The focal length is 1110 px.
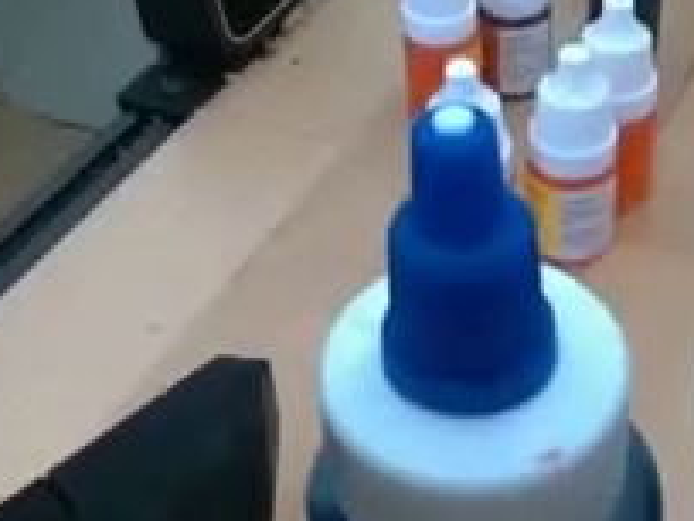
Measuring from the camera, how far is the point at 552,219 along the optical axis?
229mm

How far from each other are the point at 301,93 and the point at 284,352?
90 mm

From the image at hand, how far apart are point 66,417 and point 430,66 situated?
115 mm

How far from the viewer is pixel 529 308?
0.290 feet

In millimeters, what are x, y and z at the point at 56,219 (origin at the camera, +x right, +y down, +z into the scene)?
(-69, -10, 267)

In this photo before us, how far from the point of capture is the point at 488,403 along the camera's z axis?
0.09 m

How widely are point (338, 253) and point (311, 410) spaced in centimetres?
4.3

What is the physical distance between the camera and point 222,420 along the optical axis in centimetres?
8.7

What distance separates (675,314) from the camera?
223 mm

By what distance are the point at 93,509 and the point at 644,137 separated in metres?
0.18

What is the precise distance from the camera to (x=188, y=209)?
26.3 centimetres

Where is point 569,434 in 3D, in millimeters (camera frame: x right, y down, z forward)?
(18, 14, 90)

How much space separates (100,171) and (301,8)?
8.2cm

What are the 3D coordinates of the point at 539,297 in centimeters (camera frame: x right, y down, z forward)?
(1.6, 0.3, 8.9)

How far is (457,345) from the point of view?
0.09 metres

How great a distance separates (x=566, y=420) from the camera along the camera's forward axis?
0.297ft

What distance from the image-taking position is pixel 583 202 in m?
0.23
